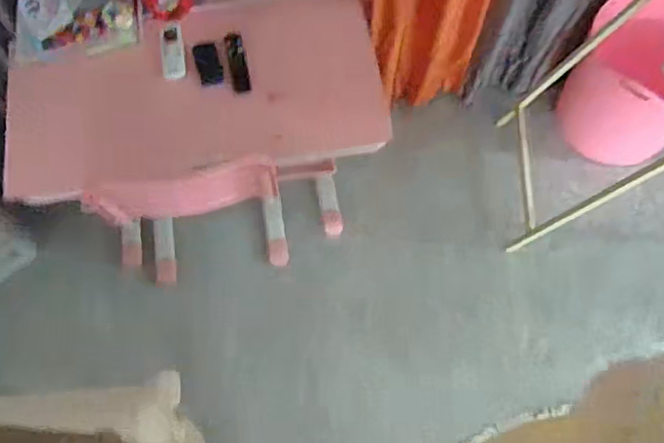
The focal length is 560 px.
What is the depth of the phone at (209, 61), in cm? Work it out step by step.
Edges: (202, 42), (214, 85)
Physical span across the view ≈ 9.6 cm
Span in pixels = √((214 - 202)² + (85 - 42)²) = 45 px
Distance from the camera = focal length × physical span / span in pixels = 560 × 9.6 / 45 = 119.5 cm
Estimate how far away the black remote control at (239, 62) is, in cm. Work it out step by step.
Edges: (231, 32), (243, 94)
Physical span across the view ≈ 13.6 cm
Span in pixels = √((243 - 231)² + (94 - 32)²) = 63 px
Distance from the camera = focal length × physical span / span in pixels = 560 × 13.6 / 63 = 120.9 cm
